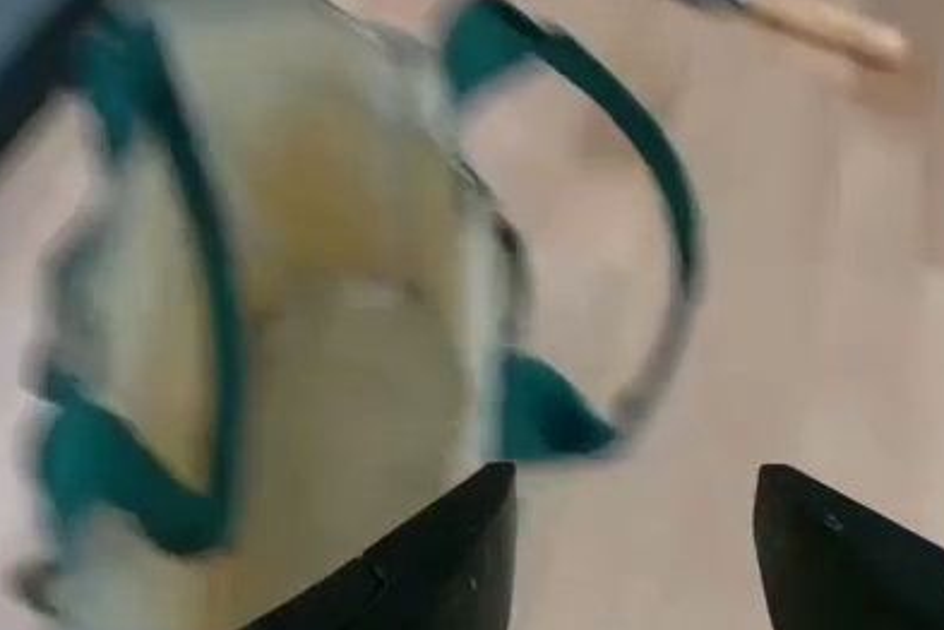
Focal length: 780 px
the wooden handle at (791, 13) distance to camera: 455 mm
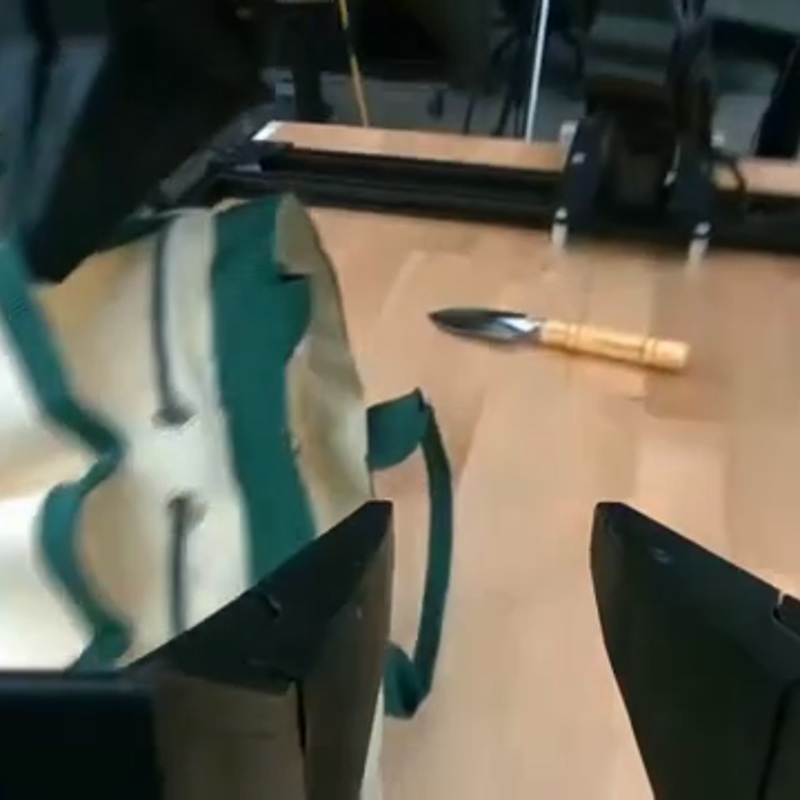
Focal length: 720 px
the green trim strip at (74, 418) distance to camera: 174 mm
